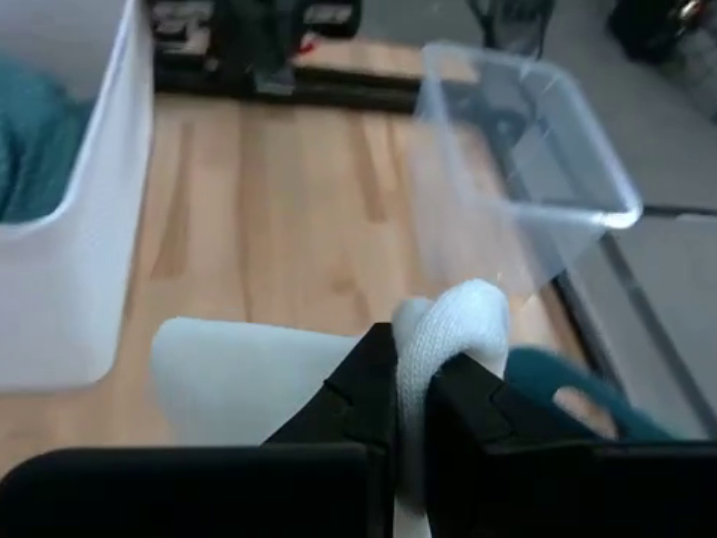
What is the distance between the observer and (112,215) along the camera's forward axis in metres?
0.337

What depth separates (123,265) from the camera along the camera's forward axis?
1.349 ft

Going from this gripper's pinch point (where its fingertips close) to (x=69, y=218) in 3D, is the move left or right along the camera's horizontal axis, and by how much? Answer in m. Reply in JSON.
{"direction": "left", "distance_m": 0.149}

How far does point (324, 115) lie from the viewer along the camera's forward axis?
2.182 ft

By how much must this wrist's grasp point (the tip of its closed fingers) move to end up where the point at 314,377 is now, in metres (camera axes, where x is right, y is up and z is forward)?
(-0.023, -0.010, 0.016)

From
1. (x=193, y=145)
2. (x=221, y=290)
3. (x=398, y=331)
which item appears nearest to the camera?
(x=398, y=331)

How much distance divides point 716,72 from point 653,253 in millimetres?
1913

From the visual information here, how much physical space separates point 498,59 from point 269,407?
554mm

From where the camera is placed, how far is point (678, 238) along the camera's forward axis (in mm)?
2107

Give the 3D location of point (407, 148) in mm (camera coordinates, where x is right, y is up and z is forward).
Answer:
(66, 164, 661)

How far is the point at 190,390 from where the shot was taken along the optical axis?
12.9cm

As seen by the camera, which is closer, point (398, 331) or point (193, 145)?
point (398, 331)

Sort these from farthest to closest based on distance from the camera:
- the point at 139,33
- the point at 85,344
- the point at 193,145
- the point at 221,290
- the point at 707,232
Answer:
the point at 707,232 → the point at 193,145 → the point at 221,290 → the point at 139,33 → the point at 85,344

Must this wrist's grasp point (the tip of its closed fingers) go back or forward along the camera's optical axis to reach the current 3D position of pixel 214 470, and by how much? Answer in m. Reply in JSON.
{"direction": "back", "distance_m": 0.075}

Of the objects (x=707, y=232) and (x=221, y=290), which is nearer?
(x=221, y=290)

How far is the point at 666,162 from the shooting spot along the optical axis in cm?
246.4

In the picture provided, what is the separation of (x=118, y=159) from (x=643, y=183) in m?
2.514

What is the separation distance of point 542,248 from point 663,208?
2152mm

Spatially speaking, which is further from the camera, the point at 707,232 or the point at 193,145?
the point at 707,232

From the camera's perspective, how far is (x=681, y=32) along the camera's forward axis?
10.180ft

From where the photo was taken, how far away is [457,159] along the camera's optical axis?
0.433 m

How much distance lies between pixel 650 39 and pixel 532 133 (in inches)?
126.57

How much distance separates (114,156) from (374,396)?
0.316m

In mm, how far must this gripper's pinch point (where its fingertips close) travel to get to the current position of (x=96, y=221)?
241

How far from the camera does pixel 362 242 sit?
0.544 meters

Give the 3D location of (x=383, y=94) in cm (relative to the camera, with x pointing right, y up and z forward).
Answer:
(3.6, 25.2, 70.1)

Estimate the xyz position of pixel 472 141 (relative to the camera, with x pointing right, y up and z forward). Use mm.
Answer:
(167, 187, 706)
